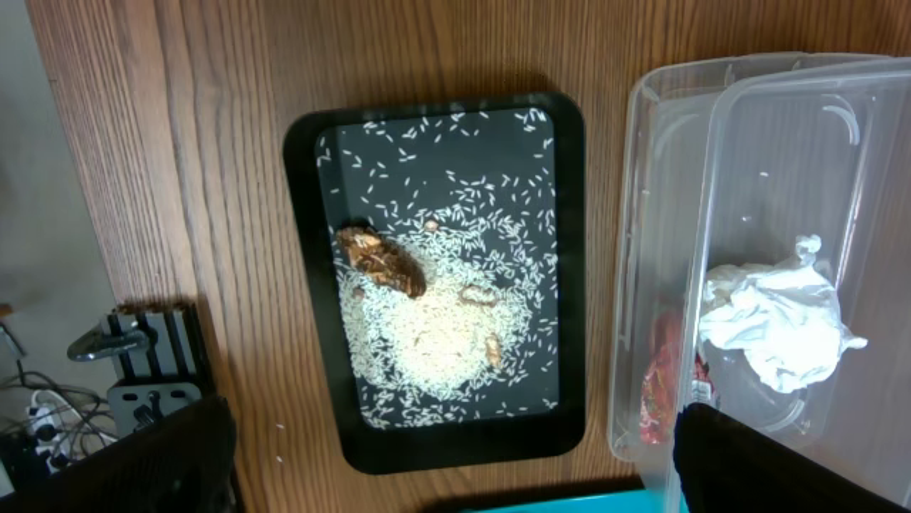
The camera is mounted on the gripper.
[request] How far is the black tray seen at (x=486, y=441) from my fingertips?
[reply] 31.9 cm.
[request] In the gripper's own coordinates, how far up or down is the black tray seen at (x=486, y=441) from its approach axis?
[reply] 23.8 cm down.
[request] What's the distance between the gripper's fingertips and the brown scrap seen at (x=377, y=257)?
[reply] 23.9 cm.
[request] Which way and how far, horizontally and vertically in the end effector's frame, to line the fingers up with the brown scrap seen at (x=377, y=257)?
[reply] 5.5 cm left and 7.1 cm down.
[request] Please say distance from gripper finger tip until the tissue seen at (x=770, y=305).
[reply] 30.2 cm.
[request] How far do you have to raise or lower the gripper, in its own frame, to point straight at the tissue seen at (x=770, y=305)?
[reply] 9.3 cm down.
